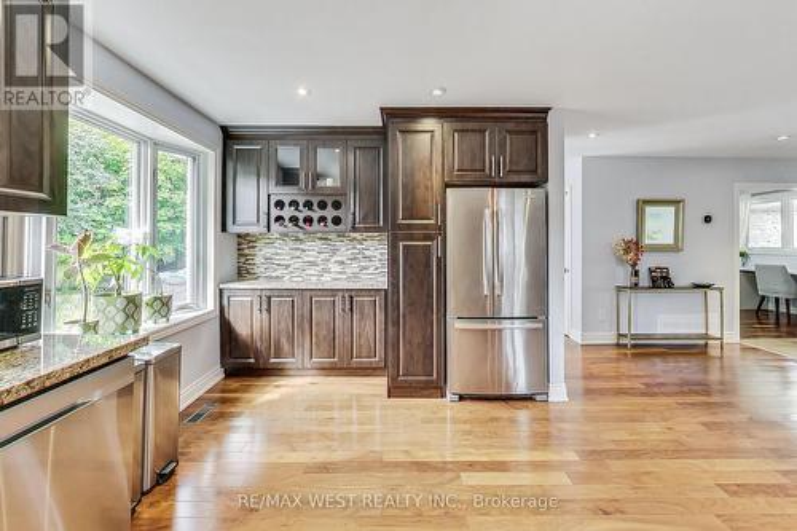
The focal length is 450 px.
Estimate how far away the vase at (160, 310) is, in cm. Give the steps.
Opposite edges: (158, 294), (158, 323)
Real size ≈ 20.4 cm
Size in the image = 323 − 294 = 29 px
Distance from the camera = focal length × real size ÷ size in the image = 450 × 20.4 ÷ 29 = 316.6 cm
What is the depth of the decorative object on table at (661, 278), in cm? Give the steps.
Opposite edges: (648, 277), (671, 277)
Real size ≈ 28.7 cm
Size in the image = 671 − 648 = 23 px
Distance from the camera = focal length × real size ÷ size in the image = 450 × 28.7 ÷ 23 = 561.5 cm
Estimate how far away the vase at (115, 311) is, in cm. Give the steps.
Opposite edges: (95, 310), (142, 310)
Real size ≈ 25.0 cm
Size in the image = 142 − 95 = 47 px
Distance from the camera = focal length × real size ÷ size in the image = 450 × 25.0 ÷ 47 = 239.4 cm
